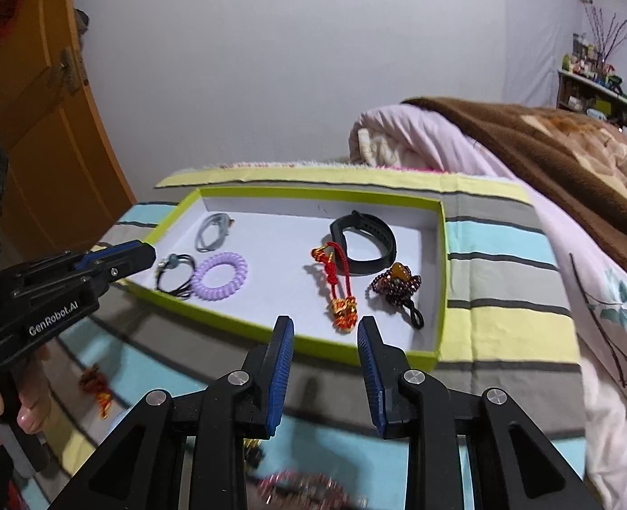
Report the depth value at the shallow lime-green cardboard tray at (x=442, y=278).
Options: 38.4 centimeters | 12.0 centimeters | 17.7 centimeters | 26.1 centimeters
17.7 centimeters
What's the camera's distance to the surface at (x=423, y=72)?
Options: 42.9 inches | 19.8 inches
42.9 inches
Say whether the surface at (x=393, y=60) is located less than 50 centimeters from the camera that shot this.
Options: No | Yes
No
